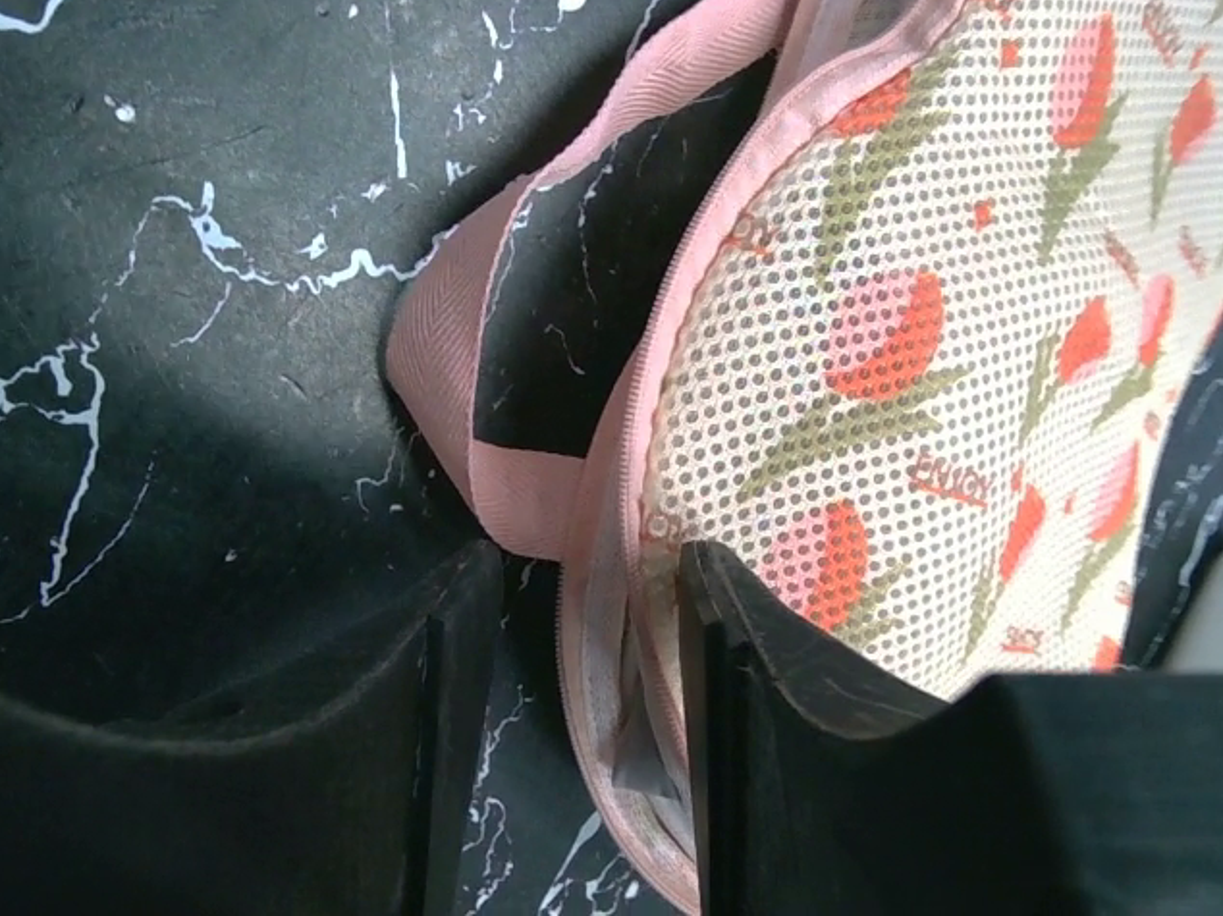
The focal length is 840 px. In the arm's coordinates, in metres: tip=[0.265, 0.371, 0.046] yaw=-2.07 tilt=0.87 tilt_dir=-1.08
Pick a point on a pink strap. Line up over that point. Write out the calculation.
Pink strap: pixel (516, 483)
Going straight down, the gripper lands at: (587, 558)
Offset right in the picture ≈ -0.005 m
Offset up in the picture ≈ 0.011 m
Picture right, in the arm's axes = (cos(yaw), sin(yaw)) = (cos(-2.07), sin(-2.07)) = (-0.479, -0.878)
Picture up, in the arm's axes = (-sin(yaw), cos(yaw)) = (0.878, -0.479)
Move = offset right × picture right + offset up × picture up = -0.005 × (-0.479, -0.878) + 0.011 × (0.878, -0.479) = (0.012, -0.001) m
Goal = tip + move = (0.265, 0.371) + (0.012, -0.001) = (0.277, 0.370) m
Length of the move = √(0.012² + (-0.001)²) = 0.012 m
Lined up before moving (within 0.02 m)? 0.012 < 0.02, so yes
